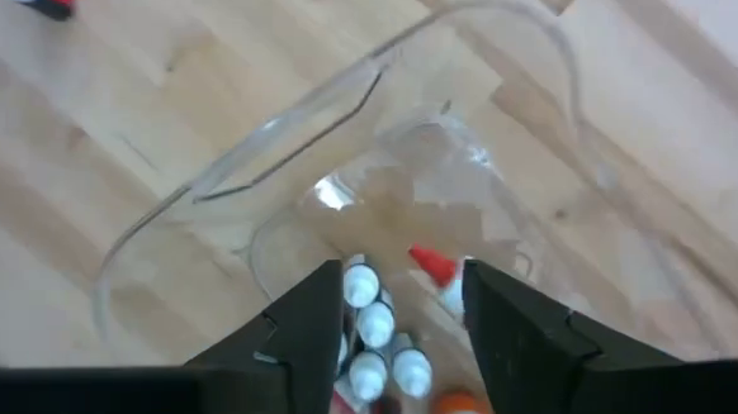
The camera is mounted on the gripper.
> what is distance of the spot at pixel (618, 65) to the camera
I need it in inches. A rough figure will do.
9 inches.
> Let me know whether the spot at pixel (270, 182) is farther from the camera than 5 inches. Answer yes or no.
Yes.
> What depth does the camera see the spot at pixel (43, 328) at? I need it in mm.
238 millimeters.
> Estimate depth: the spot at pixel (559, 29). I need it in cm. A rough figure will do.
22 centimeters.
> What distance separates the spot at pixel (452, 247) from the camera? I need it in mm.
229 millimeters.
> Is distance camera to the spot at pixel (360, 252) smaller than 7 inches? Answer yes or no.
No.
